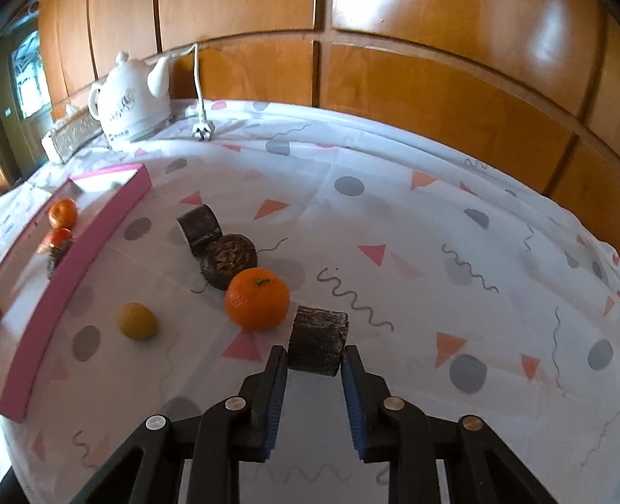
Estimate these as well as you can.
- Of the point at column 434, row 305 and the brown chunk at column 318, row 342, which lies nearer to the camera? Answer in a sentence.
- The brown chunk at column 318, row 342 is closer to the camera.
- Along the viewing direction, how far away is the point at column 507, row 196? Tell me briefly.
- 0.274 metres or so.
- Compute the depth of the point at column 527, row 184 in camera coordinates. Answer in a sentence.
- The point at column 527, row 184 sits about 0.289 metres away.
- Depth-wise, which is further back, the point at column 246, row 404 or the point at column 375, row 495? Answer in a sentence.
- The point at column 375, row 495 sits farther back.
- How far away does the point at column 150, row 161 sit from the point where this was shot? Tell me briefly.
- Roughly 0.304 metres from the viewpoint.
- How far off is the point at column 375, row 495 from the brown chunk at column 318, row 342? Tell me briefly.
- Roughly 0.097 metres in a straight line.
